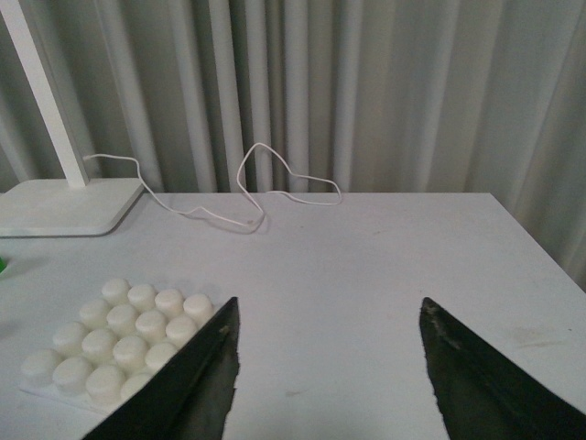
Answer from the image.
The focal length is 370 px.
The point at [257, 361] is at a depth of 12.7 inches.
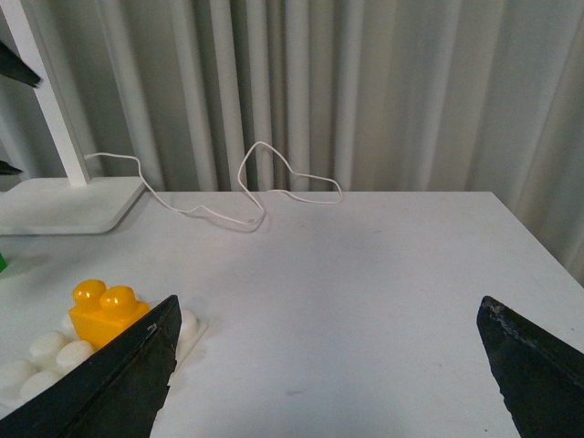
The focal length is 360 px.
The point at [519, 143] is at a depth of 22.3 inches.
